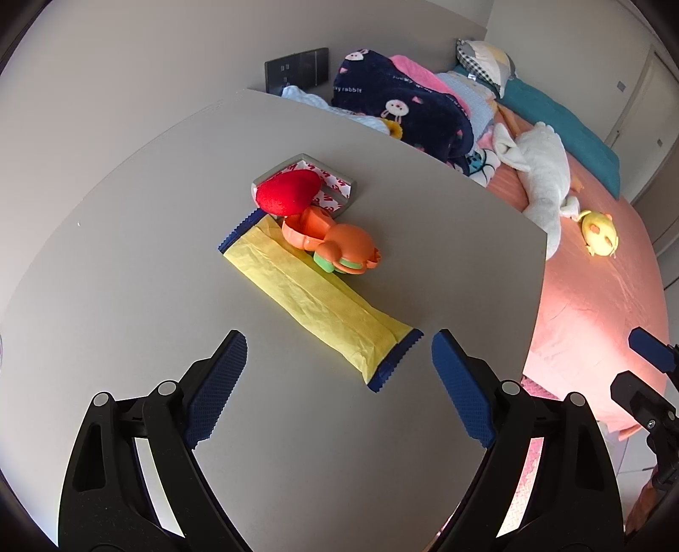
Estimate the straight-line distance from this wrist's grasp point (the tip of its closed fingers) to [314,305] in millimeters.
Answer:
32

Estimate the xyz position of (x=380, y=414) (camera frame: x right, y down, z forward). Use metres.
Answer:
(0.024, 0.088, 0.143)

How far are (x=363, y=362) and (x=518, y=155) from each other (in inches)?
36.41

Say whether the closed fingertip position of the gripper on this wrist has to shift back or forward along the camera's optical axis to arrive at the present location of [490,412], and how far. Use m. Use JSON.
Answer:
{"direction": "back", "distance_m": 0.070}

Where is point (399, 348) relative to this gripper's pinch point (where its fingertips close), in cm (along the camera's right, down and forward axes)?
(3.6, 1.3, 2.1)

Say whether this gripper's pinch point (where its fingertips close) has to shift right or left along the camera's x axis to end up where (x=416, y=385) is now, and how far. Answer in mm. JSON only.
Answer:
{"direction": "right", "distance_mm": 49}

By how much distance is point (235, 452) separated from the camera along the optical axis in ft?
0.397

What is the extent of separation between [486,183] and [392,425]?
0.711 metres

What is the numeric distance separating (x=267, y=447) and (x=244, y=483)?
0.103ft

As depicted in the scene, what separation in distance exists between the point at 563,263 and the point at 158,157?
981 millimetres

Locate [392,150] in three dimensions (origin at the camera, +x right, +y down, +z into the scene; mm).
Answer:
(59, -136, 270)

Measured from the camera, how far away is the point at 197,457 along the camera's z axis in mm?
114

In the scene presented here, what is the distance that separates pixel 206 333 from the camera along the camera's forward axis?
15.6cm

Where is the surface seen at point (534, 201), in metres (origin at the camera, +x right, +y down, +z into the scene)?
(0.580, -0.207, 0.605)

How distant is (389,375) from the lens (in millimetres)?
144

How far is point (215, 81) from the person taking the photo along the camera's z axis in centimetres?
28.8

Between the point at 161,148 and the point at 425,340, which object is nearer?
the point at 425,340

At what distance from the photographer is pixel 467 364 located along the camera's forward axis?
82 millimetres

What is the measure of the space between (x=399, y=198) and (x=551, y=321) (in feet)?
2.424

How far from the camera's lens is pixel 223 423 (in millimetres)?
129

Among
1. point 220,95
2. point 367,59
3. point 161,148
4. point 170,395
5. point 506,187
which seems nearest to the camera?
point 170,395

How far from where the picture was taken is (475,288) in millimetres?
192

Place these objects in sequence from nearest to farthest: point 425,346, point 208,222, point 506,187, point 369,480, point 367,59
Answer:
point 369,480
point 425,346
point 208,222
point 367,59
point 506,187

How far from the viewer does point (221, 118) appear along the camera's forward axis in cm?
28.8

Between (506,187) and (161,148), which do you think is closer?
(161,148)

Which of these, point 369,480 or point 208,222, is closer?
point 369,480
